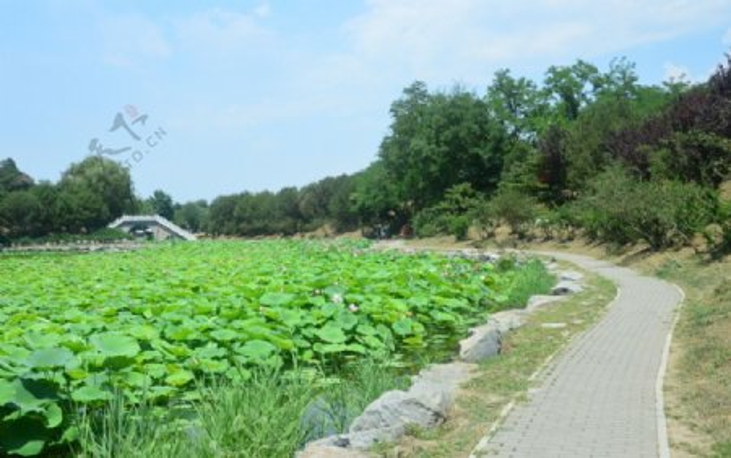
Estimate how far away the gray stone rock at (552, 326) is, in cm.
1010.2
